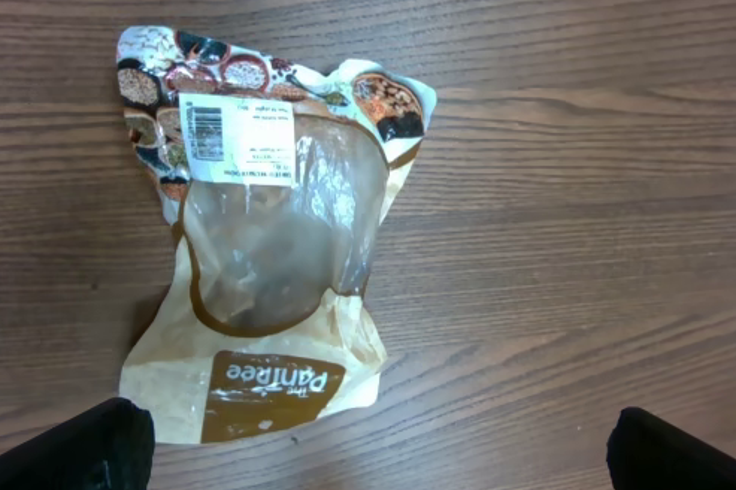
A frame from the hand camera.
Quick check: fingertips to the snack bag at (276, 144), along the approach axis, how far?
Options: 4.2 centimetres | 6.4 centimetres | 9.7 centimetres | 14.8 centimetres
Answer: 14.8 centimetres
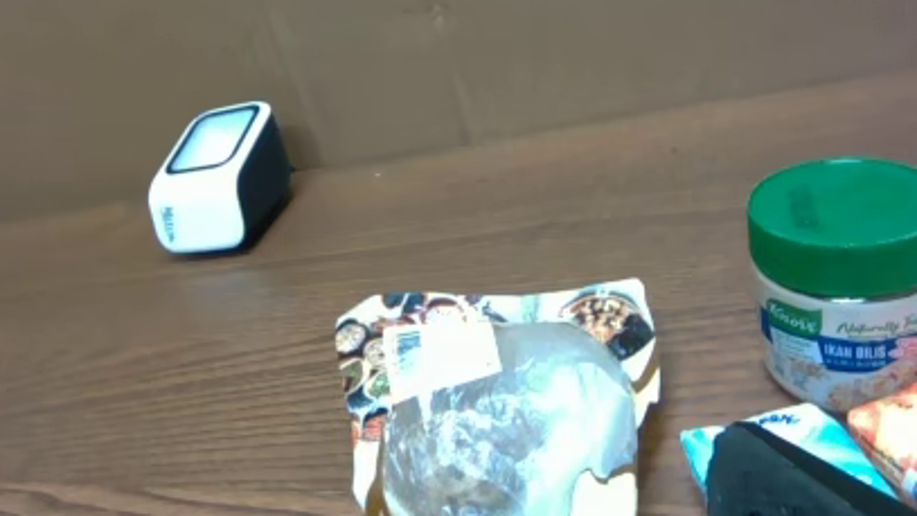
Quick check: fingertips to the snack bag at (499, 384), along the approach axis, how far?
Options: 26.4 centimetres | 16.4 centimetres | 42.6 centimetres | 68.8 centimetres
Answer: 16.4 centimetres
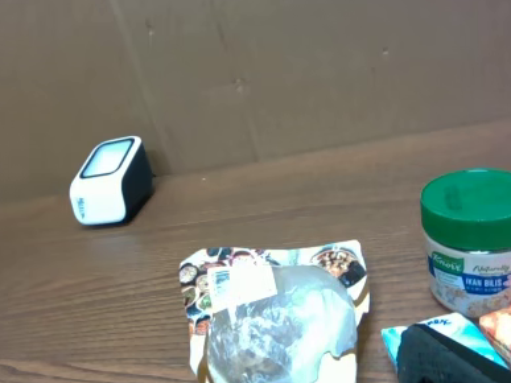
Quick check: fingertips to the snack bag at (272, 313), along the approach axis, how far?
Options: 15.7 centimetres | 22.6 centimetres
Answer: 15.7 centimetres
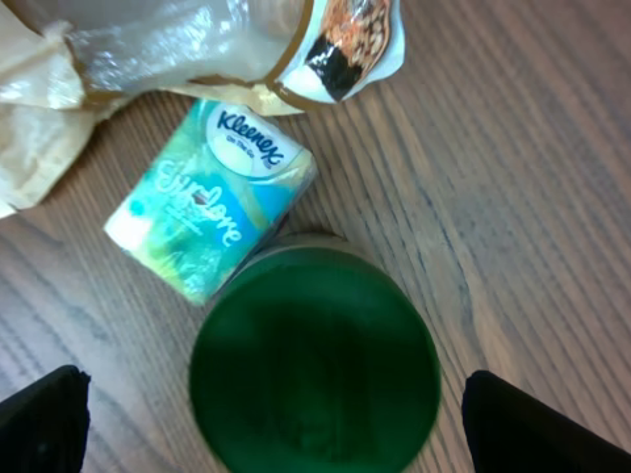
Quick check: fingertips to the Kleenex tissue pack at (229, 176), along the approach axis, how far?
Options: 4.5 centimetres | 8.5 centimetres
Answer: 8.5 centimetres
